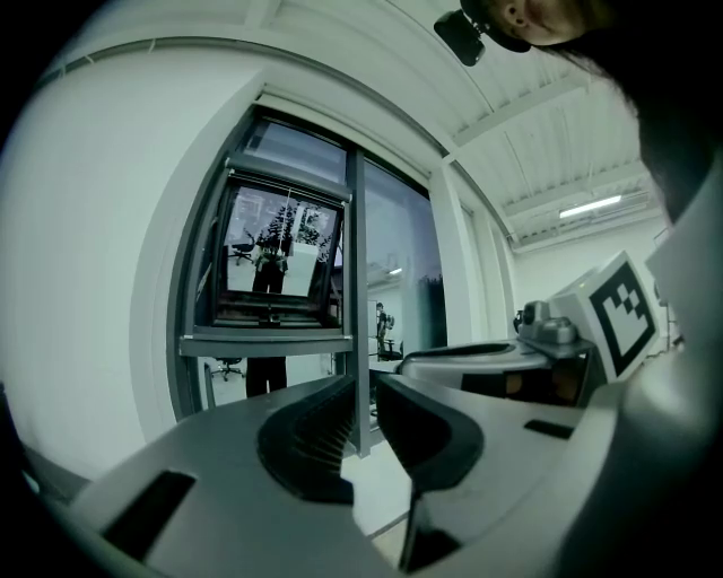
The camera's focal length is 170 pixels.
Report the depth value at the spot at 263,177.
27.3 inches
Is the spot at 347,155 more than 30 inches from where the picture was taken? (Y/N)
Y
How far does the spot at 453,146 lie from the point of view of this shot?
47.0 inches
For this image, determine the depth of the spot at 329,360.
34.3 inches
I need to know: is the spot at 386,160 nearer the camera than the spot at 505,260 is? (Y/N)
Y
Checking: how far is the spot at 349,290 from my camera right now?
34.1 inches
